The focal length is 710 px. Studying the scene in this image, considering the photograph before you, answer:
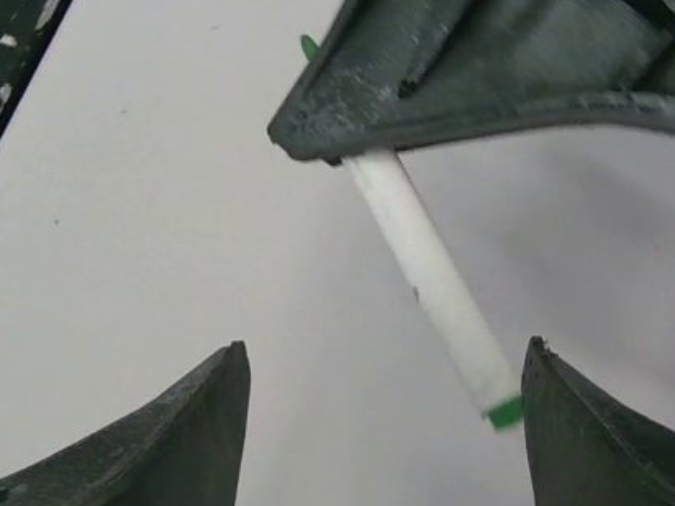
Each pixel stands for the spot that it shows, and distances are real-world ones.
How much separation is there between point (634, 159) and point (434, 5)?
0.709ft

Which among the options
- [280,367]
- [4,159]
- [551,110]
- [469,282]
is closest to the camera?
[551,110]

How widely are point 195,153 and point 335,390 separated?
106 mm

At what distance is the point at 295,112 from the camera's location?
0.580 feet

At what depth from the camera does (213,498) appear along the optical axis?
118mm

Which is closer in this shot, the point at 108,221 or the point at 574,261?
the point at 108,221

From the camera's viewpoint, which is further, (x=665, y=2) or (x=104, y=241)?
(x=104, y=241)

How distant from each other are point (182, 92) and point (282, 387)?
0.385ft

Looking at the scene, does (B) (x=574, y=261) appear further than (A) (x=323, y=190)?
Yes

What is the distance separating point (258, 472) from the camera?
271mm

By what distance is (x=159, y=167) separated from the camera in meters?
0.265

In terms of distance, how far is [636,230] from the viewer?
33.6cm

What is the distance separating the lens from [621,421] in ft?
0.329

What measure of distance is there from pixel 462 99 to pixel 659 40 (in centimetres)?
4.3

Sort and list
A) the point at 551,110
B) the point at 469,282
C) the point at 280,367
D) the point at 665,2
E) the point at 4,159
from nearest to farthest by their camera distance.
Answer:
the point at 665,2, the point at 551,110, the point at 4,159, the point at 280,367, the point at 469,282

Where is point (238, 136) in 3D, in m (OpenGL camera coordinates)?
(-0.037, 0.044, -0.275)

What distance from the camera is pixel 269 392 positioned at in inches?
10.80

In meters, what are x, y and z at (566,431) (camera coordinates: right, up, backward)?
(0.036, -0.028, -0.107)

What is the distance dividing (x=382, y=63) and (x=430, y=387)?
16.7 cm

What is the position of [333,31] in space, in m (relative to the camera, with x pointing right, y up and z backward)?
(-0.001, 0.052, -0.168)

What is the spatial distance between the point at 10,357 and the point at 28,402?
16mm

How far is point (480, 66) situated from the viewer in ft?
0.515

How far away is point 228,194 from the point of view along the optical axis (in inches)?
10.75
